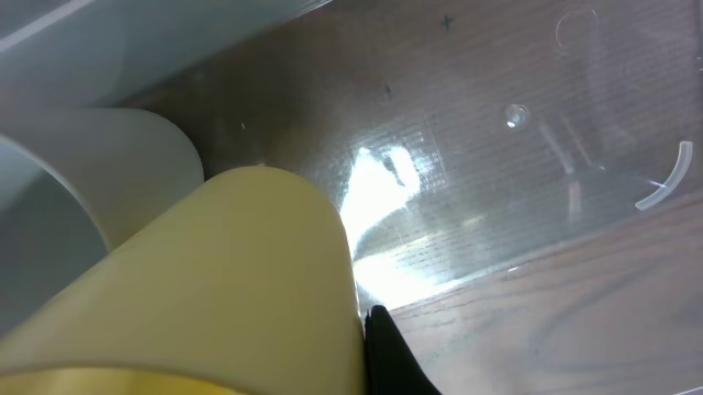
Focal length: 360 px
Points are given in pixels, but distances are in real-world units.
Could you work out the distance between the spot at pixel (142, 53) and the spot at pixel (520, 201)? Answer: 19.1 cm.
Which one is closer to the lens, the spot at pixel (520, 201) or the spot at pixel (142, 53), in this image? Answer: The spot at pixel (142, 53).
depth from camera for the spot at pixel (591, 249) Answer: 19.6 cm.
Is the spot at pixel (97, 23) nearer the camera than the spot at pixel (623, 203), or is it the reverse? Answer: The spot at pixel (97, 23).
